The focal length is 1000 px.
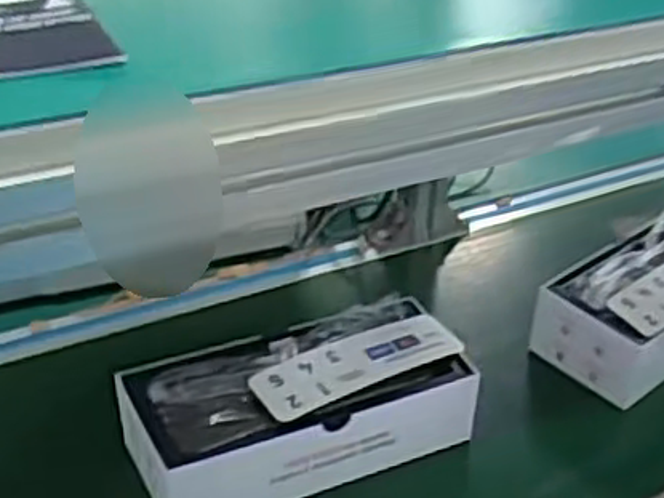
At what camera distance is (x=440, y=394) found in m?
0.797

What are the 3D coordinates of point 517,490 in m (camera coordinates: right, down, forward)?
(0.154, 0.201, 0.805)

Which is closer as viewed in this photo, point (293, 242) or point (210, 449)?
point (210, 449)

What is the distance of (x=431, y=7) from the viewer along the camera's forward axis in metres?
0.982

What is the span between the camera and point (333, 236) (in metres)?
1.092

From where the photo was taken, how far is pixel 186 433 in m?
0.736

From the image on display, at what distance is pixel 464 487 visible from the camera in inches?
31.65

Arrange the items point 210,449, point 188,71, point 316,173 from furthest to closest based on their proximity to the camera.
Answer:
point 188,71
point 210,449
point 316,173

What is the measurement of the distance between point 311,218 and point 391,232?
0.086 m

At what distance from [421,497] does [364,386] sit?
0.123 metres

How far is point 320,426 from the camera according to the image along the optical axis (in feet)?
2.446

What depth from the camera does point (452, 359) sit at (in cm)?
80.8

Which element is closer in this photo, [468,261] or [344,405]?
[344,405]

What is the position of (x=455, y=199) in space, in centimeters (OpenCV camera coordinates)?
(14.3, -5.7, 116.5)

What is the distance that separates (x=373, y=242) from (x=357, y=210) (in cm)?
4.2

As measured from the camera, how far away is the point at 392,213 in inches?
42.26

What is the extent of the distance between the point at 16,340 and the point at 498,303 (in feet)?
1.524

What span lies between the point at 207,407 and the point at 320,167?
0.865ft

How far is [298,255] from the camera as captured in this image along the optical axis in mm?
1056

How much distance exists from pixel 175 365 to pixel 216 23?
36.7 cm

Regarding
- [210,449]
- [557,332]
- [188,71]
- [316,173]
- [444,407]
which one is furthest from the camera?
[188,71]

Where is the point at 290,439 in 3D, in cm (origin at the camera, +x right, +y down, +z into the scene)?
(-3.1, 14.1, 73.9)

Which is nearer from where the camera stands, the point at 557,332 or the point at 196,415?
the point at 196,415
